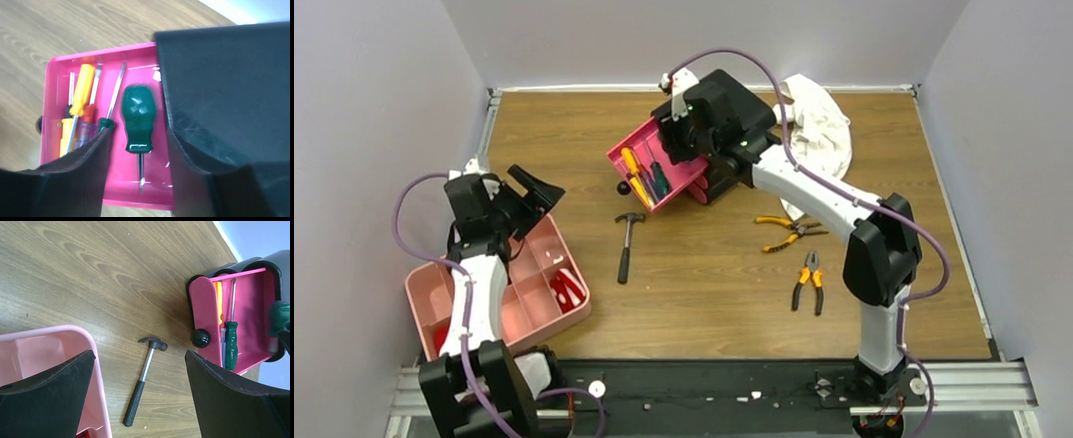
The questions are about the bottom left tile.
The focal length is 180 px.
**Question:** I'm about to grab the drawer knob at <200, 338>. How wide is it in mm? Use a full sentence.
**Answer:** To grasp the drawer knob at <200, 338>, the gripper must open about 28mm.

**Question:** What's the depth to the drawer knob at <200, 338> in mm? Use a full sentence.
**Answer:** Along the camera's viewing axis, the drawer knob at <200, 338> is 260mm out.

